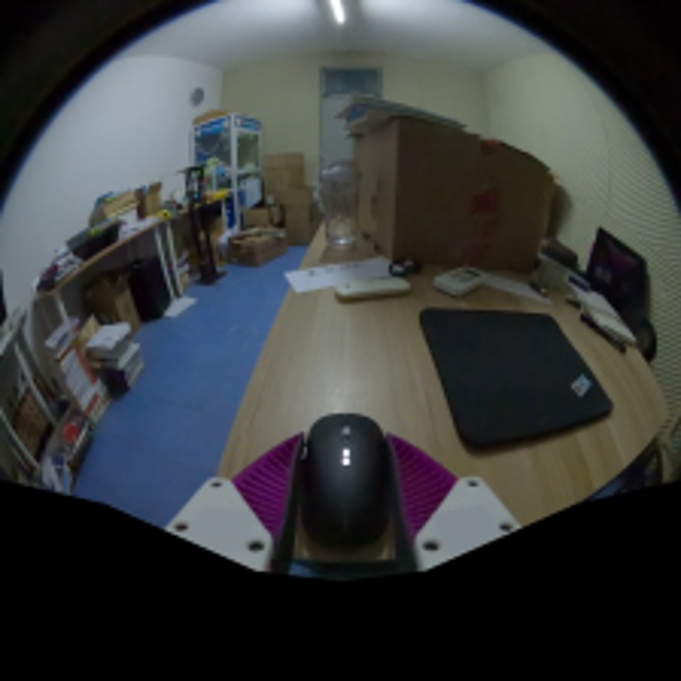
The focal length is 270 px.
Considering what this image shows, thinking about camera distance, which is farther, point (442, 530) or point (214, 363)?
point (214, 363)

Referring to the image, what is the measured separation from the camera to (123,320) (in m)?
1.441

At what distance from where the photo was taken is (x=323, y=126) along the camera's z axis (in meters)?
2.663

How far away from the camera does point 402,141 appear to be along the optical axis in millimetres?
364

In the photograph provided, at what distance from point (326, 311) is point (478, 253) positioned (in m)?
0.386

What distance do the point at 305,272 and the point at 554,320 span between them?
18.04 inches

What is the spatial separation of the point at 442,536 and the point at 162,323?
2160mm

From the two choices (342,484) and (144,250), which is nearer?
(342,484)

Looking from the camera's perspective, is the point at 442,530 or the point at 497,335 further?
the point at 497,335

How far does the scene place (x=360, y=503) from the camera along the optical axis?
11.2 centimetres

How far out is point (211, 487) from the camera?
0.087m

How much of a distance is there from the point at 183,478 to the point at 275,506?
3.411 feet

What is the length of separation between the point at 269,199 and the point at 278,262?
0.994 meters

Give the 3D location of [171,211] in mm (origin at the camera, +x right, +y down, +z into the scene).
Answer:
(-1423, -1081, 1695)

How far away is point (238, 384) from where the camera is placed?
1248mm

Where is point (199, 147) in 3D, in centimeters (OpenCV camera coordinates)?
(-175.1, -237.4, 223.5)

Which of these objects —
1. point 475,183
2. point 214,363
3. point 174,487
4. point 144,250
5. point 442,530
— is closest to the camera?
point 442,530

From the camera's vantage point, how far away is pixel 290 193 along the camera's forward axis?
9.061 feet

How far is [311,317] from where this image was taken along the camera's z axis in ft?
1.145

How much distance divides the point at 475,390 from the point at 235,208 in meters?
3.276

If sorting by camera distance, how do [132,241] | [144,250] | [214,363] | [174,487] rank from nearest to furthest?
[174,487]
[214,363]
[132,241]
[144,250]

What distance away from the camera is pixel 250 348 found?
1.487 meters

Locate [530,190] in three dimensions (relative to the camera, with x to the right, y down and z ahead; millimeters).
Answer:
(432, -342, 409)
